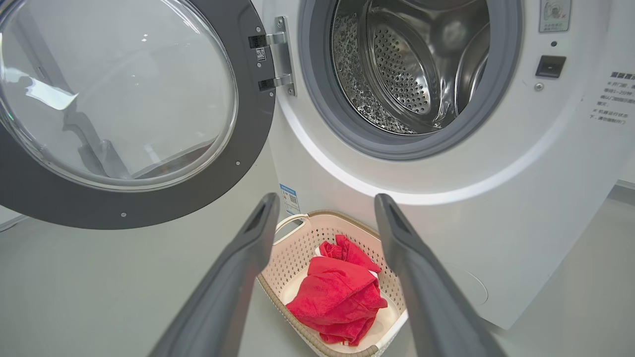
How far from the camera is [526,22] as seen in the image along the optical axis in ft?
0.736

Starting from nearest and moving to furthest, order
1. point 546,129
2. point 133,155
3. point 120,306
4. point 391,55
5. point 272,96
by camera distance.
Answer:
point 546,129 < point 133,155 < point 272,96 < point 120,306 < point 391,55

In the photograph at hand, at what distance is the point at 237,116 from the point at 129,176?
0.183m

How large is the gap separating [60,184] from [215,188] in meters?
0.197

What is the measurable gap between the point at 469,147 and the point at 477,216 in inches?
3.94

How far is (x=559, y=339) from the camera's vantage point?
41.1 centimetres

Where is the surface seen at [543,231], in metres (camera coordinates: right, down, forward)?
(0.287, 0.044, 0.296)

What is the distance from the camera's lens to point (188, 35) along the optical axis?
0.326 meters

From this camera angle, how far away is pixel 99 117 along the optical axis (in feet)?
0.992

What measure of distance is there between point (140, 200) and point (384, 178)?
392 mm

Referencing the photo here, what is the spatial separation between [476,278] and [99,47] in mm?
628

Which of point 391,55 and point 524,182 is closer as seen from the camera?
point 524,182

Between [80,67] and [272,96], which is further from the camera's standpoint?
[272,96]

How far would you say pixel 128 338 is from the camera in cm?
47.8

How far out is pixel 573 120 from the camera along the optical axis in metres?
0.225

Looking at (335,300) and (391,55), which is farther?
(391,55)

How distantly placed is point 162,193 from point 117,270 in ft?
1.405

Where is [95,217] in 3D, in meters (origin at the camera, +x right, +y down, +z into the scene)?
(-0.313, 0.029, 0.333)

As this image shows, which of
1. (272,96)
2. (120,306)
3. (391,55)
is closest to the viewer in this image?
(272,96)

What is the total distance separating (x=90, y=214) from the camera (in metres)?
0.329

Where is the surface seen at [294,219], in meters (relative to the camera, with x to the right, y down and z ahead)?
(-0.047, 0.047, 0.510)

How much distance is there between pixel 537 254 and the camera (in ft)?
1.036

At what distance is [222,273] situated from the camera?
0.068m
